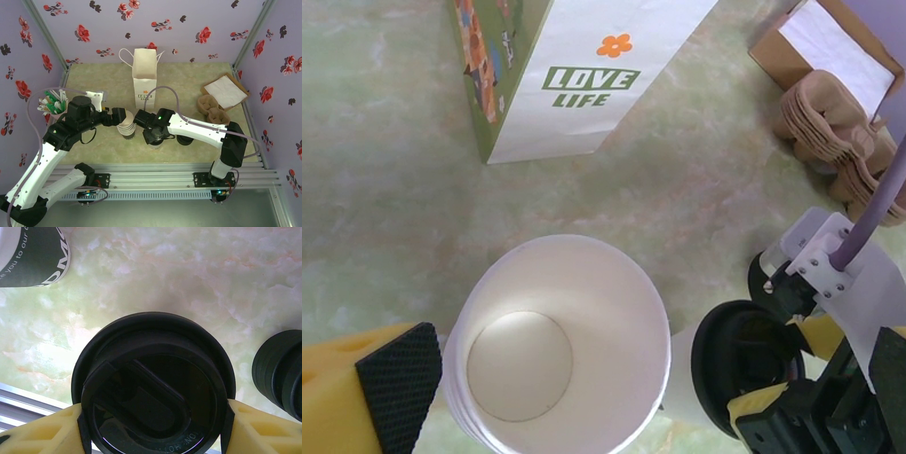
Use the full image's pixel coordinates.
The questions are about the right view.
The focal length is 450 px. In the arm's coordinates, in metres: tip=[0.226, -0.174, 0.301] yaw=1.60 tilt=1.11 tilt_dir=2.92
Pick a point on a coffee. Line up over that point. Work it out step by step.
Coffee: at (740, 362)
Where the gripper would land: (495, 394)
Offset right in the image ~ 0.143 m
Offset up in the image ~ 0.024 m
Image right, in the arm's axes = (cos(yaw), sin(yaw)) = (cos(1.60), sin(1.60)) = (-0.029, 1.000)
Image up, in the arm's axes = (-sin(yaw), cos(yaw)) = (-1.000, -0.029)
Move = offset right * image right + offset up * image up = 0.143 * (-0.029, 1.000) + 0.024 * (-1.000, -0.029) = (-0.028, 0.142) m
Target = tip + move = (0.226, -0.174) + (-0.028, 0.142) = (0.198, -0.032) m
Length of the move = sqrt((-0.028)**2 + 0.142**2) = 0.145 m
Lined up before moving (within 0.02 m)? 0.145 >= 0.02, so no
